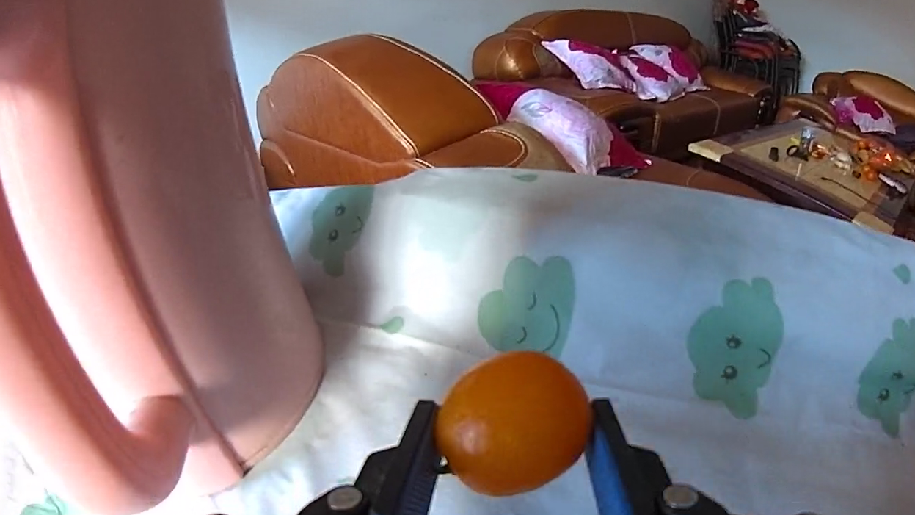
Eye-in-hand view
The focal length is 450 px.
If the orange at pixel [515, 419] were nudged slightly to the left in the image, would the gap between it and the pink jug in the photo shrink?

Yes.

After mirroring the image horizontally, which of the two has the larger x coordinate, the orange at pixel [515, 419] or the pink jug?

The pink jug.

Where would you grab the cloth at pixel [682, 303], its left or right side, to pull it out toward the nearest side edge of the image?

Right.

